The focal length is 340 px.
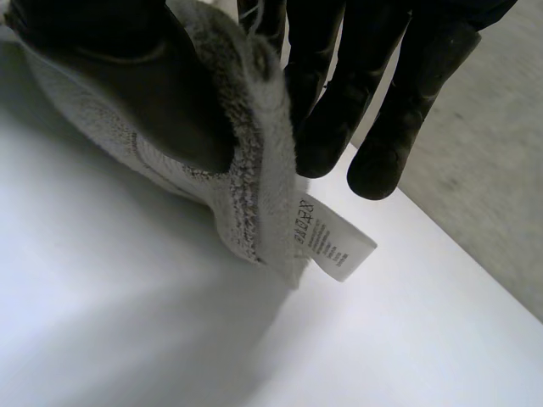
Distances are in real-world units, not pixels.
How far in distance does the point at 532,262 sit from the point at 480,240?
0.08 meters

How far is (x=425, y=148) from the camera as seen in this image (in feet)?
2.07

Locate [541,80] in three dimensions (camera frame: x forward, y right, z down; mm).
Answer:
(515, 425, -188)

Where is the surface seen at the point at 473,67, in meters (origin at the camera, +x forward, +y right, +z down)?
(0.568, 0.352, -0.229)

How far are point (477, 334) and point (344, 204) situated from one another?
250mm

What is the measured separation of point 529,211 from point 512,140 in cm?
12.0

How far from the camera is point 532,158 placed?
0.53 meters

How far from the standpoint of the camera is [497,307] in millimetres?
521

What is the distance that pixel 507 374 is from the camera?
41.9cm

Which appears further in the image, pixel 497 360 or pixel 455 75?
pixel 455 75

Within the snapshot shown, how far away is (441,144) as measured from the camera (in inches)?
24.12

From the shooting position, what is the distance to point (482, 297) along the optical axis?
1.712 feet

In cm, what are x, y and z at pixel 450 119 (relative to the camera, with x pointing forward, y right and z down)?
(60.0, 32.8, -14.6)

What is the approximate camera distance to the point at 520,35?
524 mm

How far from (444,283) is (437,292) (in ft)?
0.11

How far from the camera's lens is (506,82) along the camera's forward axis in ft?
1.78

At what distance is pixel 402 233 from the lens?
542mm

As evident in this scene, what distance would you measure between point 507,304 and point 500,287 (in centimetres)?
3.5

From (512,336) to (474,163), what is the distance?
0.926 feet
